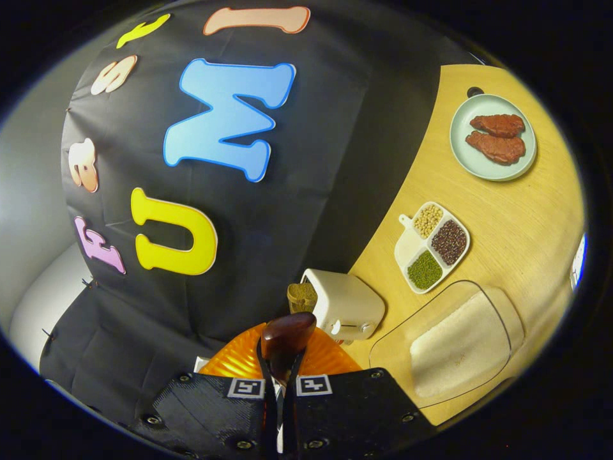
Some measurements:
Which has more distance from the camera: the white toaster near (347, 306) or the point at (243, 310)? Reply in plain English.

Of the point at (243, 310) and the white toaster near (347, 306), the one farther from the camera is the point at (243, 310).

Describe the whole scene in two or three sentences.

A fisheye view shows a light wooden table next to a dark cloth decorated with large colourful letters. On the table are a round plate with two pieces of meat, a divided dish of grains or beans, a toaster with bread in it, and a clear-looking container. A black gripper at the bottom holds something dark and reddish-brown.

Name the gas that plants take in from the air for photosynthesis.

Plants take in carbon dioxide for photosynthesis.

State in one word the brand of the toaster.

Unknown

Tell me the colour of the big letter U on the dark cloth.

The letter U is yellow.

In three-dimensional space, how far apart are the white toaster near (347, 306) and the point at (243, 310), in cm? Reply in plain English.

The distance from the white toaster near (347, 306) to the point at (243, 310) is 45.8 cm.

